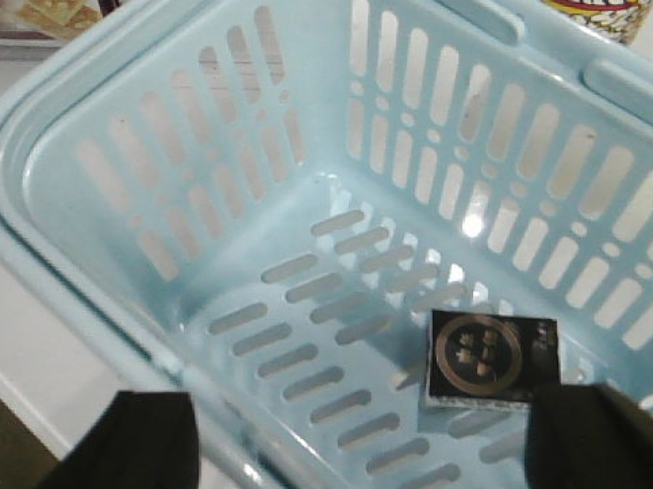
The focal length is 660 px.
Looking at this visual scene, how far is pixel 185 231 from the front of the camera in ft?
1.298

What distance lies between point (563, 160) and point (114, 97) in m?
0.214

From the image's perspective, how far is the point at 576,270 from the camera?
36.2cm

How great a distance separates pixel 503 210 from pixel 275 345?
0.159 metres

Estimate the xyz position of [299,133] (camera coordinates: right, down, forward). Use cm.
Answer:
(-1.7, -7.1, 42.4)

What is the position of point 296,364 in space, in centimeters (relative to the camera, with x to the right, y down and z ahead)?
(-1.8, 7.3, 40.3)

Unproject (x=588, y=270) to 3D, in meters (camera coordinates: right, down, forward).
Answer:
(0.146, 0.015, 0.368)

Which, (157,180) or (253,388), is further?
(253,388)

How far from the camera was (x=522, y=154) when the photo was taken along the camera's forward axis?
0.339 m

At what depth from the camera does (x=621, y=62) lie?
27.0 centimetres

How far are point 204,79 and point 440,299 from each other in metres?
0.195

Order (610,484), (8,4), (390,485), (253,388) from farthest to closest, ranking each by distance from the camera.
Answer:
(8,4) → (253,388) → (390,485) → (610,484)

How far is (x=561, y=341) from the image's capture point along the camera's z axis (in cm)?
40.1

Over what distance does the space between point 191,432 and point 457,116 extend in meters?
0.276

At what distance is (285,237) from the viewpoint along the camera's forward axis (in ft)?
1.467

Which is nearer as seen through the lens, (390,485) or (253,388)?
(390,485)

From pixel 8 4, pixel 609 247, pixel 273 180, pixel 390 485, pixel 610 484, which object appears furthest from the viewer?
pixel 8 4

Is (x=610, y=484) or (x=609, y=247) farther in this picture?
(x=609, y=247)

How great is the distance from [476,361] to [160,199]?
7.72 inches

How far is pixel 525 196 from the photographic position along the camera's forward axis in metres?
0.354

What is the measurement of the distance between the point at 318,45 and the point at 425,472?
0.804 feet

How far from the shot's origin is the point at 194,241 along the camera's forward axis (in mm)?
406

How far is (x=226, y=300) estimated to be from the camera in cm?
42.5
